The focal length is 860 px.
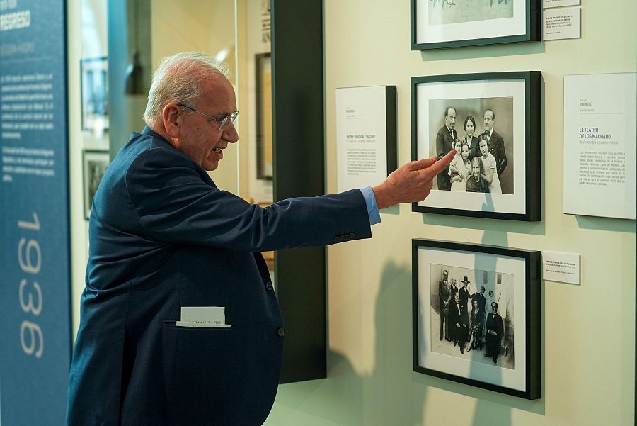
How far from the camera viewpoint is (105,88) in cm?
394

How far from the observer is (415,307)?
8.75ft

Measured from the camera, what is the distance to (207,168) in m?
2.48

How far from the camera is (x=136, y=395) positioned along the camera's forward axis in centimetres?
238

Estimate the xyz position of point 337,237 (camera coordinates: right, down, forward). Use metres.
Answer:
(0.05, 0.07, 2.28)

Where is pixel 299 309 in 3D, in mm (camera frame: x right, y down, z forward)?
(-68, 336, 3000)

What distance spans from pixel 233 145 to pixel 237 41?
405mm

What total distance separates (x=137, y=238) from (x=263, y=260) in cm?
40

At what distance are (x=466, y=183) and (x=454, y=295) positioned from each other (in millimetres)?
339

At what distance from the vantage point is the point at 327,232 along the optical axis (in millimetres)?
2258

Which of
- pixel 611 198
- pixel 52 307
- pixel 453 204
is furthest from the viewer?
pixel 52 307

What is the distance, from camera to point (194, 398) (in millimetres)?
2402

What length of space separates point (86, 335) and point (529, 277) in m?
1.25

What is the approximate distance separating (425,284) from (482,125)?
1.73 feet

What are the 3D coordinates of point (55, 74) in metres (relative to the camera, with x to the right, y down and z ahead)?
(-1.30, -0.68, 4.25)

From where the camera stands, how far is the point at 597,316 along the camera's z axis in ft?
7.20

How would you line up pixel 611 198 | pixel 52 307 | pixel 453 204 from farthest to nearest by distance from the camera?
pixel 52 307, pixel 453 204, pixel 611 198

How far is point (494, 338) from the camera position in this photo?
2447 mm

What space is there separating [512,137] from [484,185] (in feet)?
0.56

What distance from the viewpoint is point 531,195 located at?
2.30m

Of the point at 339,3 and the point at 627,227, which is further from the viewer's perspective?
the point at 339,3

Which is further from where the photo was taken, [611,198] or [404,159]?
[404,159]

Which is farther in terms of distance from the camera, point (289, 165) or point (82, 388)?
point (289, 165)
